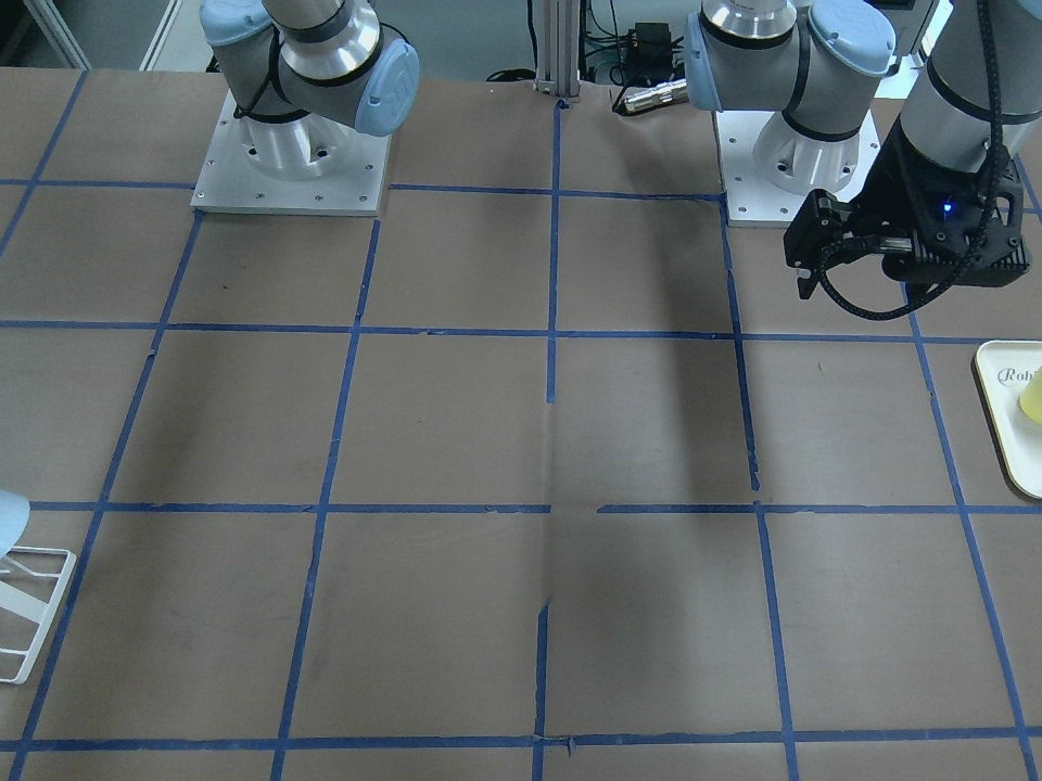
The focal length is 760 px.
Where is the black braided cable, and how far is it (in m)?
(998, 122), 0.428 m
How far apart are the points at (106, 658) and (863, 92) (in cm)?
106.8
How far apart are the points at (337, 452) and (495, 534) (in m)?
0.213
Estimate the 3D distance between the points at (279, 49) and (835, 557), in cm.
86.1
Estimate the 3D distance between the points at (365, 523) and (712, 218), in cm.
62.7
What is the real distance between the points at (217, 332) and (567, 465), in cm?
47.4
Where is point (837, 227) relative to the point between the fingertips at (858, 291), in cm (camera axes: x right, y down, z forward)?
-4.3, -3.4, -8.5
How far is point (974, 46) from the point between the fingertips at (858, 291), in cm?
24.5
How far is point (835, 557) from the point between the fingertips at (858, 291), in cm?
34.1
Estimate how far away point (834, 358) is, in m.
0.976
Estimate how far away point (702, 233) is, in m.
1.066
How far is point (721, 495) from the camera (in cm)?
86.9
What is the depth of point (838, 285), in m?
1.039
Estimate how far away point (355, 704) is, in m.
0.743
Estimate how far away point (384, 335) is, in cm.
95.6
